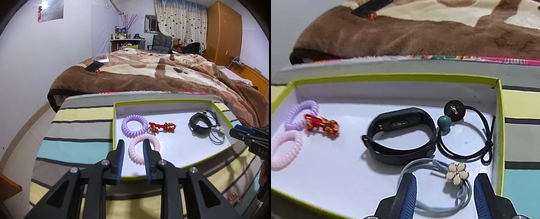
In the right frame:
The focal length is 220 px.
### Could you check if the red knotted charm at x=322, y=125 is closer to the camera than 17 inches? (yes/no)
Yes.

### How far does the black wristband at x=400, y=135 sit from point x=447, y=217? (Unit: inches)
~3.7 inches.

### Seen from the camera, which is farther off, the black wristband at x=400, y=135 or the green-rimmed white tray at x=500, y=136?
The black wristband.

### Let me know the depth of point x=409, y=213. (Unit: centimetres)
~9.4 centimetres.

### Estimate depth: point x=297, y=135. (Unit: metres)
~0.240 metres.

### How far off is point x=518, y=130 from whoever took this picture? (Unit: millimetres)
~184 millimetres.

